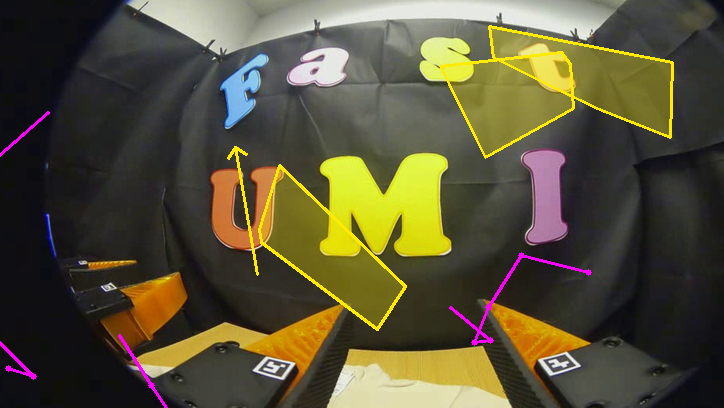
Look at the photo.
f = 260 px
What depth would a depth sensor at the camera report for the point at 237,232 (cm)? Maybe 78.6 cm.
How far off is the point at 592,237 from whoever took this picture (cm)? 53.2 cm.
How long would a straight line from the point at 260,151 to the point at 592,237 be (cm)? They're about 115.0 cm apart.
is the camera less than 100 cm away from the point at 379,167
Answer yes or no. Yes.
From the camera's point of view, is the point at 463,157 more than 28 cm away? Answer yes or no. Yes.
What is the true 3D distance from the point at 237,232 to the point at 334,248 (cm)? That's roughly 36.5 cm.
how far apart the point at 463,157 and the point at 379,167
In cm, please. Roughly 24.4 cm.
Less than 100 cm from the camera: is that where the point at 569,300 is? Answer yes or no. Yes.
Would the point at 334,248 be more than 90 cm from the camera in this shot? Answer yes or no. No.
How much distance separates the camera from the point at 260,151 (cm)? Roughly 80.2 cm.
